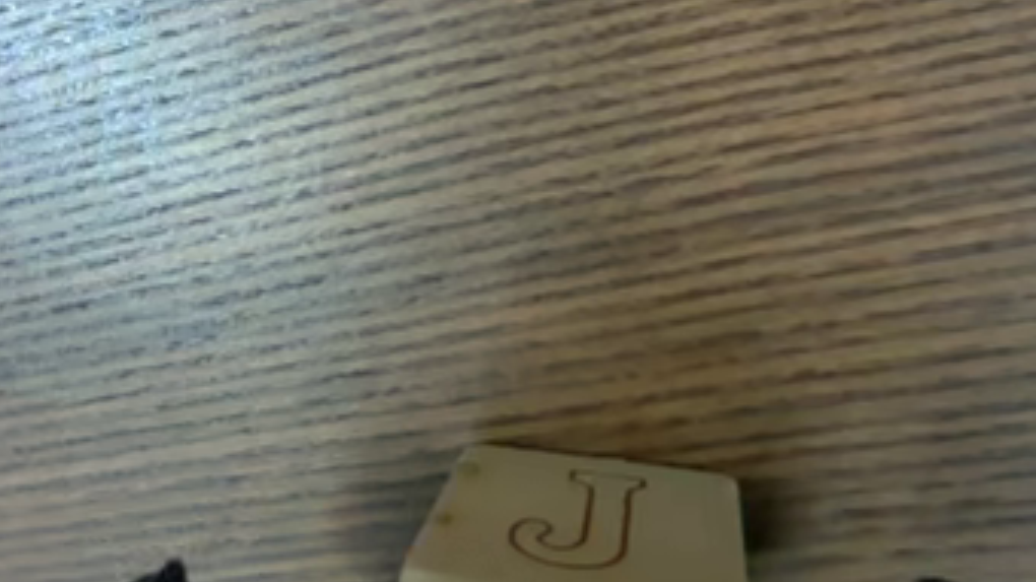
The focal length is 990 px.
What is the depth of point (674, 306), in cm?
10.7
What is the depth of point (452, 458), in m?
0.12
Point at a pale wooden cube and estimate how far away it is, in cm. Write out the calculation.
Position in the image: (565, 534)
Opposite edges: (432, 512), (743, 560)
Size in the image = sqrt((743 - 432)**2 + (560 - 512)**2) = 315 px
Physical size ~ 3.0 cm
Distance from the camera = focal length * physical size / size in the image = 990 * 3.0 / 315 = 9.4 cm
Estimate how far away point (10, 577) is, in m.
0.13
